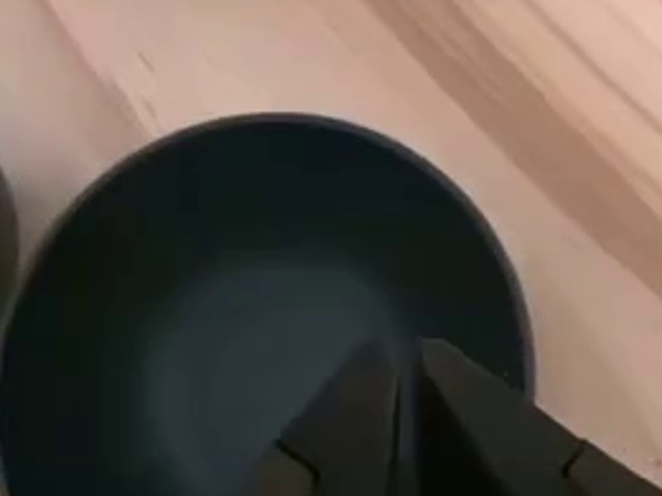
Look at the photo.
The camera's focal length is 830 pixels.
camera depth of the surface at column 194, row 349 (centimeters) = 30
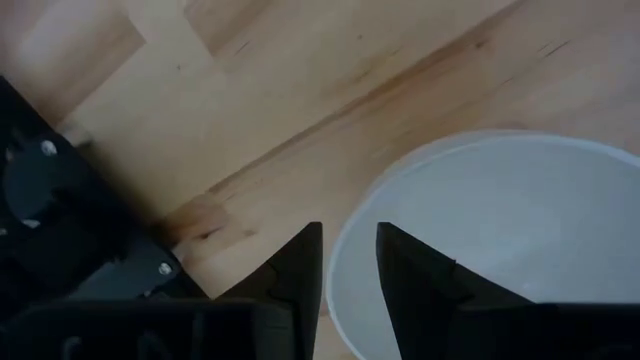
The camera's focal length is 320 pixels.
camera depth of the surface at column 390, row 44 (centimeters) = 17
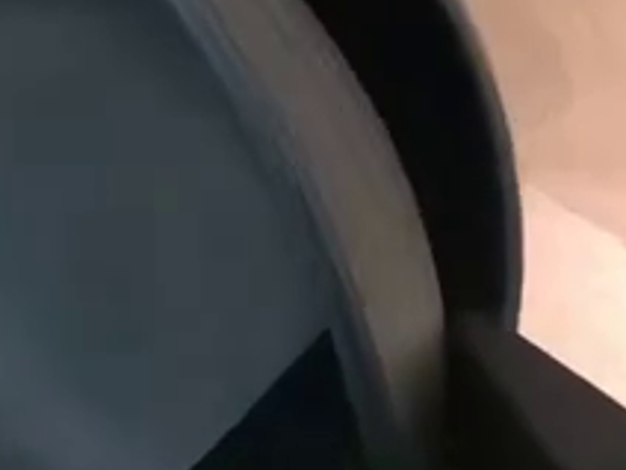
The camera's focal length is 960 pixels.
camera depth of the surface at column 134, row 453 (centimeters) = 15
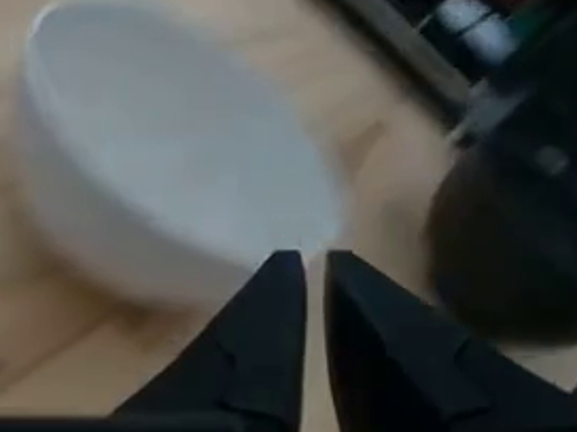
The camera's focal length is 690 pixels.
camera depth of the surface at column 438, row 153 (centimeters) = 68
